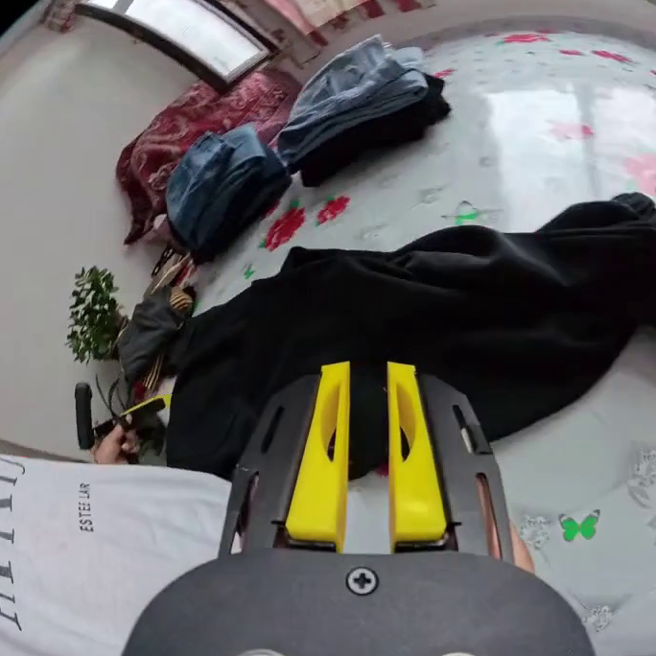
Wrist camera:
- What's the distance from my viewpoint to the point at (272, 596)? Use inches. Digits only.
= 1.4
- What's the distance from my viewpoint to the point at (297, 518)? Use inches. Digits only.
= 2.2
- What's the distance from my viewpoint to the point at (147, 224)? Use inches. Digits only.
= 54.9
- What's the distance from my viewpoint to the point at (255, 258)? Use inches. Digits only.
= 28.2
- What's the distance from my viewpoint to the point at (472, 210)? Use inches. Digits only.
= 13.4
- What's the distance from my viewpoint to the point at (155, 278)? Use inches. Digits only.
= 50.1
